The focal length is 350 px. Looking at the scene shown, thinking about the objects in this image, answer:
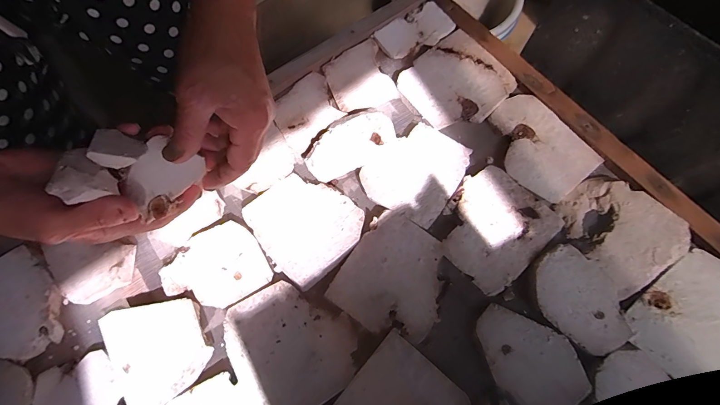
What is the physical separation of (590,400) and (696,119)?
10.71 inches

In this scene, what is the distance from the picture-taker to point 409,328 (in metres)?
0.336

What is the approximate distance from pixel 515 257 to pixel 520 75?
21.4 centimetres

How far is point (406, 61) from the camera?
1.441 feet

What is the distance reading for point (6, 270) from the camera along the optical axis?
0.351m

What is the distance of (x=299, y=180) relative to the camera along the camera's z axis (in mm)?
393

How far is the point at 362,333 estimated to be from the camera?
335 mm

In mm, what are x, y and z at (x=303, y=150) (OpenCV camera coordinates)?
(-65, -59, 406)

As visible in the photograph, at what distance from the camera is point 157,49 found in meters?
0.409

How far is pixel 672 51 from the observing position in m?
0.312

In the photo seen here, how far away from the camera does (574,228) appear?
36.6 centimetres

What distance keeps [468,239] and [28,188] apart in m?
0.361

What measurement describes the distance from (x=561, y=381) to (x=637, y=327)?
3.53 inches

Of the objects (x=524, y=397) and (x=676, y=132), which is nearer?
(x=524, y=397)

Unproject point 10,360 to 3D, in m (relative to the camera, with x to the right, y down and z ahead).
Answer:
(-0.327, 0.148, 0.330)

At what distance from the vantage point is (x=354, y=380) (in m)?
0.316

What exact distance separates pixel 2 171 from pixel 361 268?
11.24 inches

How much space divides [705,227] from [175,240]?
0.523 m

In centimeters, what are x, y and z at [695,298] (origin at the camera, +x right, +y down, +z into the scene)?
(31.0, 8.8, 32.6)

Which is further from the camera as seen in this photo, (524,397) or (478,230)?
(478,230)

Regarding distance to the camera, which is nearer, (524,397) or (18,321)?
(524,397)
